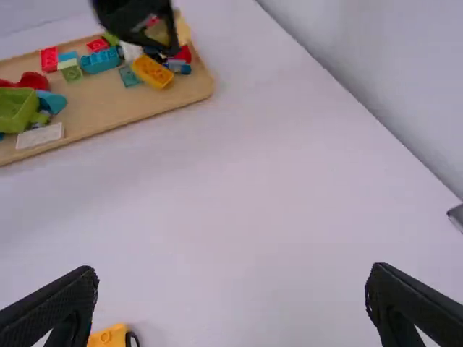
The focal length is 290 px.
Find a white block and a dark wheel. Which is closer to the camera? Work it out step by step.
White block: at (30, 139), depth ~ 41.2 cm
Dark wheel: at (129, 336), depth ~ 26.1 cm
Comparison: 26.1 < 41.2
Closer to the camera: dark wheel
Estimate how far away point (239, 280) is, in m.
0.302
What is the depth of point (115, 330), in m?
0.261
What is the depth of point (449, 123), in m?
0.342
